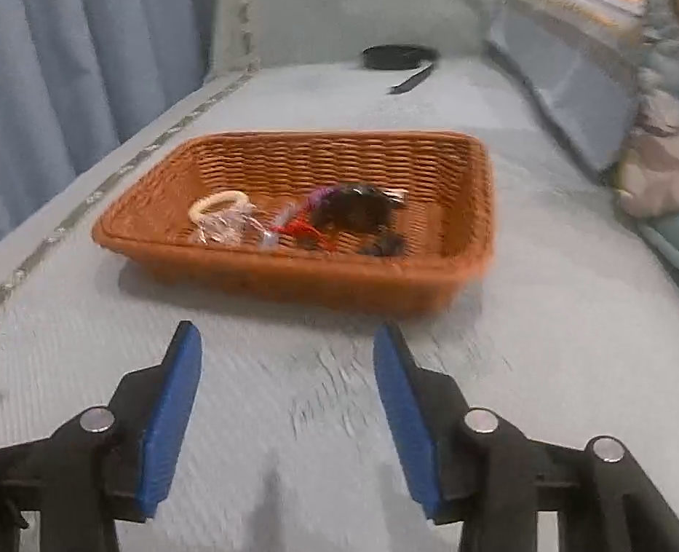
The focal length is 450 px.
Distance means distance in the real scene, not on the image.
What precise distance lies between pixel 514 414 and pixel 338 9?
1081 millimetres

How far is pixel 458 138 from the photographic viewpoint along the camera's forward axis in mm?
367

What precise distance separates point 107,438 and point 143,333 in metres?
0.26

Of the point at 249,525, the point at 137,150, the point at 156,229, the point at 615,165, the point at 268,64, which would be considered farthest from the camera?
the point at 268,64

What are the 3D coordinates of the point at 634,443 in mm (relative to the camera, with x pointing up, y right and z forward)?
(-102, 175, 209)

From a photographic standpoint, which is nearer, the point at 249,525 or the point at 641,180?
the point at 249,525

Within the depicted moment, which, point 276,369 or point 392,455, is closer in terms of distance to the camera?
point 392,455

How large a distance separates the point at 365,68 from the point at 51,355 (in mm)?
916

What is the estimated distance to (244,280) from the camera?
305 millimetres

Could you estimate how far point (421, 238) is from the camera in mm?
355

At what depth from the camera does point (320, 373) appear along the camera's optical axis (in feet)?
0.89

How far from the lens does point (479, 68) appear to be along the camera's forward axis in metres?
0.89

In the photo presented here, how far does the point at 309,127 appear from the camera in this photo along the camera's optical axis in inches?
24.75

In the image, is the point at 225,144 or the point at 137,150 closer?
the point at 225,144

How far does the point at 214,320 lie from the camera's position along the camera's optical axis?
317mm

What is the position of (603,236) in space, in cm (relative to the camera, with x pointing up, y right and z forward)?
(3.0, 24.9, 36.7)

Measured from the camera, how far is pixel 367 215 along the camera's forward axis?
328 mm

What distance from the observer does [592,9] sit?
48.7 cm

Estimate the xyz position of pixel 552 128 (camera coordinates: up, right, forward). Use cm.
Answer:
(20.6, 32.1, 58.4)

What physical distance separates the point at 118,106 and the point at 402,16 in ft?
2.36

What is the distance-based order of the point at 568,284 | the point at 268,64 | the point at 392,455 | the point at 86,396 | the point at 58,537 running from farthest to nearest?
1. the point at 268,64
2. the point at 568,284
3. the point at 86,396
4. the point at 392,455
5. the point at 58,537

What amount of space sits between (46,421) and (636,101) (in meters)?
0.55

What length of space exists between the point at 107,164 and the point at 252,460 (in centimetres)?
60.1
